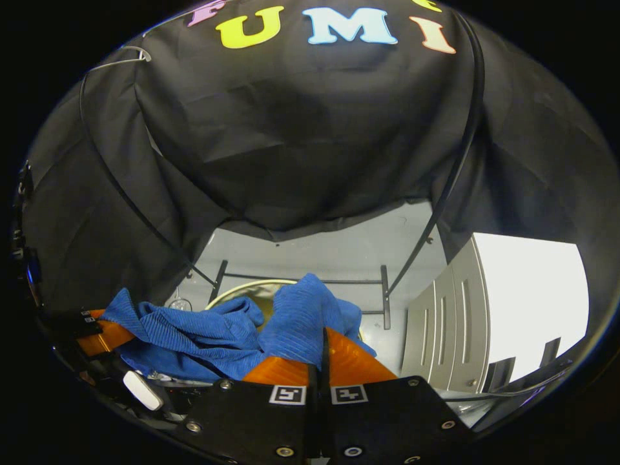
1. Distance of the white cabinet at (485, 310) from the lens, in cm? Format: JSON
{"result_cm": 24.1}
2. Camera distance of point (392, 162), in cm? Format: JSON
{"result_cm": 87.8}
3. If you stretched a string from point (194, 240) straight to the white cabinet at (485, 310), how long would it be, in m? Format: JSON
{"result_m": 1.372}
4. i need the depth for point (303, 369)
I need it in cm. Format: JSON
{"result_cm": 8.5}
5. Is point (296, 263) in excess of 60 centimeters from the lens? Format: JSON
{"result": true}
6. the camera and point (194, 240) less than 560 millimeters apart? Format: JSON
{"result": false}
